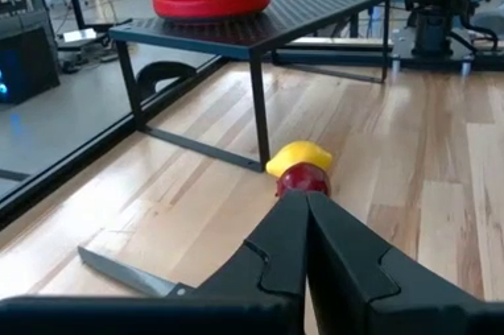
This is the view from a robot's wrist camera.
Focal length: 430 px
**Question:** Would cropping away the right half of this picture keep the knife at (156, 286) in view?
**Answer:** yes

**Question:** If the knife at (156, 286) were reflected across the gripper in the camera view, which side of the gripper would it end up on, left or right?
**Answer:** right

